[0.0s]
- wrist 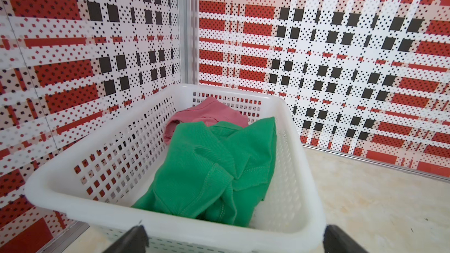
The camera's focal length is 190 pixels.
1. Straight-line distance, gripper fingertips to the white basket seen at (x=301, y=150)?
0.183 metres
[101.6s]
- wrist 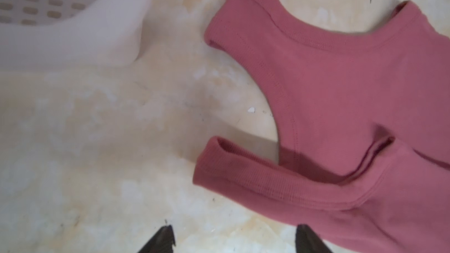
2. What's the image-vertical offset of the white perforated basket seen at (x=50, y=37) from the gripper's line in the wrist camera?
0.086 metres up
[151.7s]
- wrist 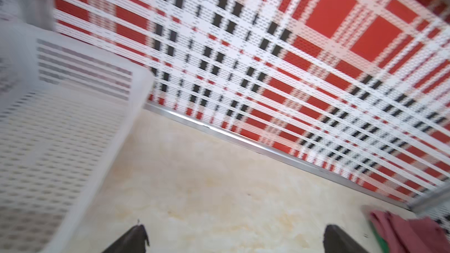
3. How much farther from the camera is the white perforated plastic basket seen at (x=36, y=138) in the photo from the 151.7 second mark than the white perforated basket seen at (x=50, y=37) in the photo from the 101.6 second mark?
0.263 metres
